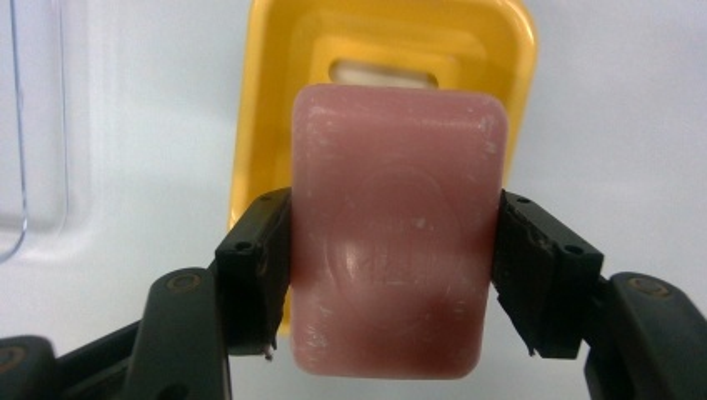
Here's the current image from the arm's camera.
> Hey, how wide's the pink soap bar? Measure in mm. Don't use digits.
Forty-eight millimetres
> Measure longest side of the pink soap bar. Measure in mm. Don't use digits.
Seventy-two millimetres
> Quick one: depth of the pink soap bar? Measure in mm. Don't use digits.
Eighty-two millimetres
